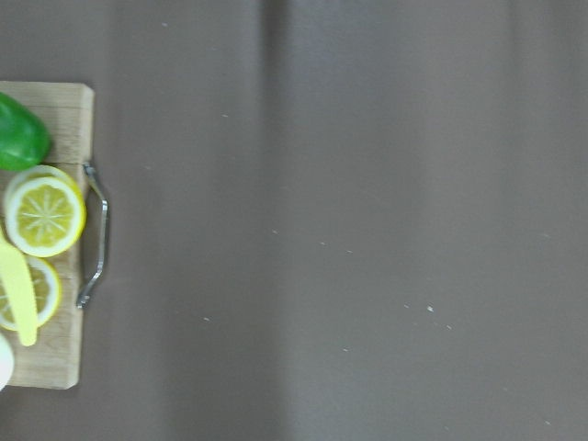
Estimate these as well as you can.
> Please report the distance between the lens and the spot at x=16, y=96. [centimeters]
That's 33.4 centimeters.
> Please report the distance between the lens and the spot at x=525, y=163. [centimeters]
That's 33.5 centimeters.
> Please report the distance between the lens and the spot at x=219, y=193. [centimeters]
That's 34.2 centimeters.
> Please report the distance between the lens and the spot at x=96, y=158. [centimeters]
That's 34.6 centimeters.
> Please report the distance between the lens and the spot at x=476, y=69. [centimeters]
That's 33.9 centimeters.
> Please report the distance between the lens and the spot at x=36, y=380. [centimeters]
That's 32.3 centimeters.
